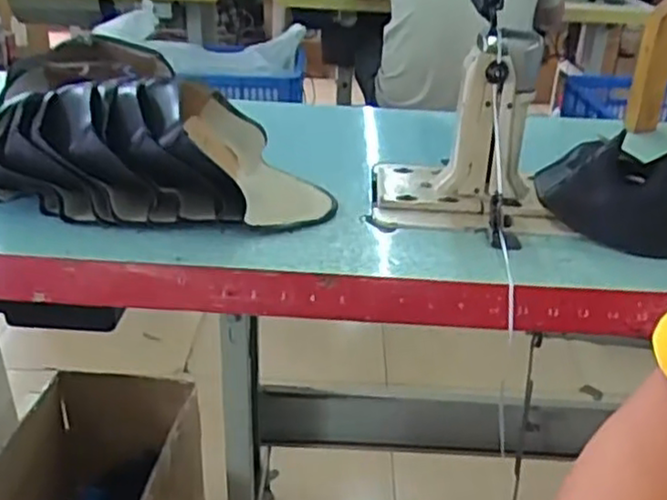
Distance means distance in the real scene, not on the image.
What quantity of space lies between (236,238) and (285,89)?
47.62 inches

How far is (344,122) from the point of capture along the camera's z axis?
1031mm

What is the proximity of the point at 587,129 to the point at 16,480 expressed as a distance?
3.624ft

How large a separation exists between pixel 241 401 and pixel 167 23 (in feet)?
4.513

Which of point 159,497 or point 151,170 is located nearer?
point 151,170

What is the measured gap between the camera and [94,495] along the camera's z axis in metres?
1.253

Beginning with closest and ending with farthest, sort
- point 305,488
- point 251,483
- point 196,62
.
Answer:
point 251,483, point 305,488, point 196,62

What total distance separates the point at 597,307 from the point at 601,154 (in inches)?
5.96

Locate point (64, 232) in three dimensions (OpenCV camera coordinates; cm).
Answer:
(-24.5, -1.6, 63.9)

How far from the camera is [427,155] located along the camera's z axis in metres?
1.036

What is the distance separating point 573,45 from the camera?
7.843ft

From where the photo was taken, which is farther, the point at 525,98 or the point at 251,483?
the point at 251,483

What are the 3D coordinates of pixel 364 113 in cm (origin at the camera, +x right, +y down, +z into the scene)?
(4.7, -20.4, 104.1)

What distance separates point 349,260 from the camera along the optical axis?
24.05 inches

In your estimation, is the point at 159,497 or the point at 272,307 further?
the point at 159,497

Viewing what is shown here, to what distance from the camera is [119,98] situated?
0.659m

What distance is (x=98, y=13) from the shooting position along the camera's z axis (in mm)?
2150

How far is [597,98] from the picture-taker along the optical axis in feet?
6.788

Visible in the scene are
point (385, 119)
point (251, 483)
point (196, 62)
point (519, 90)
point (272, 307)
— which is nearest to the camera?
point (272, 307)

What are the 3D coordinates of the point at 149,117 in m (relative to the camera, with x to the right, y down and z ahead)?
(-0.164, -0.118, 0.623)

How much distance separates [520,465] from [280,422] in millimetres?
411

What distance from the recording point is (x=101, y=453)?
1247 mm

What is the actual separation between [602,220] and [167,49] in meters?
1.405
